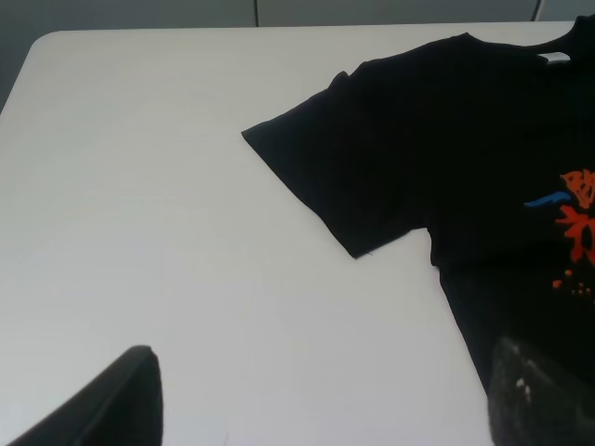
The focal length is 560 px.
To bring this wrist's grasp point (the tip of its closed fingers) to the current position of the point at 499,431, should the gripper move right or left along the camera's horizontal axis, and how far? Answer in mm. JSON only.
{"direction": "right", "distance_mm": 38}

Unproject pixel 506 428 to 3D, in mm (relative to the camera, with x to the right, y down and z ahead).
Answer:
(41, 41, 115)

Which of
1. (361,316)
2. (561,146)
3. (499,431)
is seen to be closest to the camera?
(499,431)

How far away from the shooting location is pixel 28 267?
45.2cm

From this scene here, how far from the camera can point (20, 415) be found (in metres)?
0.380

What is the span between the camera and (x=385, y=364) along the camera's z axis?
410 mm

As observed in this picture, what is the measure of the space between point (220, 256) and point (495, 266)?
22.5cm

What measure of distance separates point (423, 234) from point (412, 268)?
3.9cm

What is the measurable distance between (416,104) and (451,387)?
30.0 centimetres

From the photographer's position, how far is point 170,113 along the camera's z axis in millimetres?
568

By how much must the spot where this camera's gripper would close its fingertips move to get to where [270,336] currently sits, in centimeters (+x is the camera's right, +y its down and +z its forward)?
(-2.8, 5.2, 29.7)

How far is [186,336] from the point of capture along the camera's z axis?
1.374ft

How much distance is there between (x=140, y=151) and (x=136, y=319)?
17.9 centimetres

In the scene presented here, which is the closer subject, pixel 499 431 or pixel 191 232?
pixel 499 431

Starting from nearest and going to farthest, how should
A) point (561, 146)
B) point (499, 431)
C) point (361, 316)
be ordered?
point (499, 431) → point (361, 316) → point (561, 146)

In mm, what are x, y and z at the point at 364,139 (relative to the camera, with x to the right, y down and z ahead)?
(60, -84, 548)

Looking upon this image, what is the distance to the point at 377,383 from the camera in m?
0.402

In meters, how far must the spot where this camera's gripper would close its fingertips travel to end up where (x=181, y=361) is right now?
0.304

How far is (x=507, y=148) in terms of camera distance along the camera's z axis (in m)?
0.548

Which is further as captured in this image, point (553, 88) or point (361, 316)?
point (553, 88)

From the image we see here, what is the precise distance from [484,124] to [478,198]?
0.329ft

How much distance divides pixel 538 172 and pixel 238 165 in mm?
280

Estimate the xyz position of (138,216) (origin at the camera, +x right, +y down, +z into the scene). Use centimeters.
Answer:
(-14.2, -0.8, 48.7)

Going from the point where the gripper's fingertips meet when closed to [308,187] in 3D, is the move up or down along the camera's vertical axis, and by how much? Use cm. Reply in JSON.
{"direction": "up", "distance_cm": 6.6}

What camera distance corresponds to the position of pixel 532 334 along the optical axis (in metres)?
0.426

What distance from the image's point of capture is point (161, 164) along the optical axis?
0.526m

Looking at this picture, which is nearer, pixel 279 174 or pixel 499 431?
pixel 499 431
